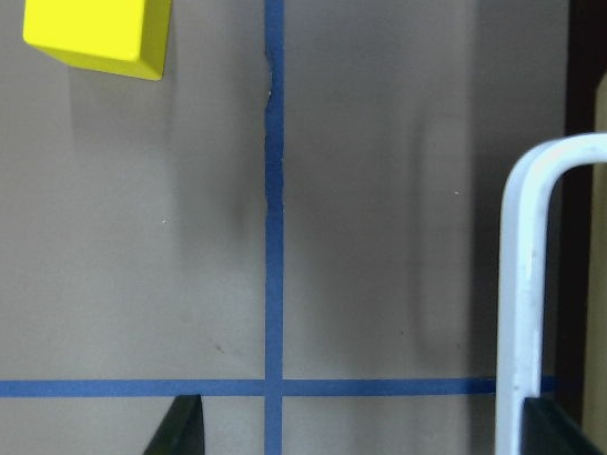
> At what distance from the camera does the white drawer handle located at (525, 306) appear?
5.4 inches
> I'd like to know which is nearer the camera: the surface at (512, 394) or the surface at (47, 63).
the surface at (512, 394)
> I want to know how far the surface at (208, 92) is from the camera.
10.8 inches
